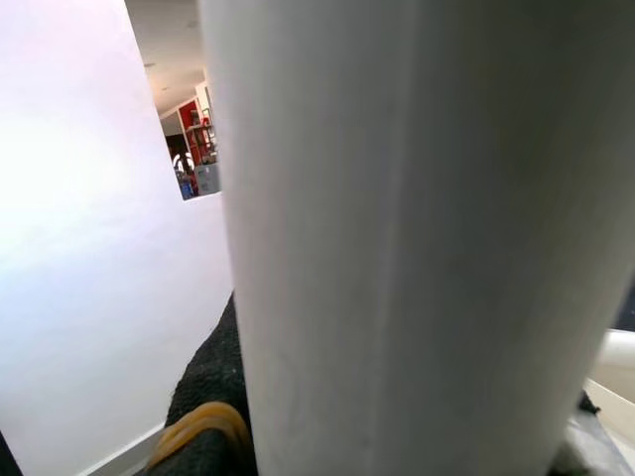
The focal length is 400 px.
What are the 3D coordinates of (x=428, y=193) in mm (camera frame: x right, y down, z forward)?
(13, -4, 46)

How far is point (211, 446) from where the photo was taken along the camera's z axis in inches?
2.42

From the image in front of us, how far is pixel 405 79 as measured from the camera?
1.68 inches

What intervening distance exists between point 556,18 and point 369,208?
0.03m

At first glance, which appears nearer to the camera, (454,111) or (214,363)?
(454,111)

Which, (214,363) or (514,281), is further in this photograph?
(214,363)

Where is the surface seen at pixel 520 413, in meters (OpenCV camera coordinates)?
(0.031, 0.028, 0.060)

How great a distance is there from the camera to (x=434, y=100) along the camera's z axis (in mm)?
43

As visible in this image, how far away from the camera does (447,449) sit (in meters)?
0.06

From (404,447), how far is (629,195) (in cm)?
4.6

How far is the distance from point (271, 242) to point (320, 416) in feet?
0.10

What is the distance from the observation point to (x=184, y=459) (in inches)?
2.25

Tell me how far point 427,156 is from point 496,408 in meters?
0.04

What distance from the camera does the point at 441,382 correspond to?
0.06m

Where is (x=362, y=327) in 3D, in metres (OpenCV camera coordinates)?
(0.006, 0.013, 0.054)

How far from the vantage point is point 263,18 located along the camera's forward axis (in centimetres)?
4.5

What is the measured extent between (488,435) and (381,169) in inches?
1.77

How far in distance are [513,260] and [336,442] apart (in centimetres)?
3.9

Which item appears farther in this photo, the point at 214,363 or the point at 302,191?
the point at 214,363

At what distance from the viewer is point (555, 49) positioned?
0.04 metres

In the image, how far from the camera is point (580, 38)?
0.136 ft
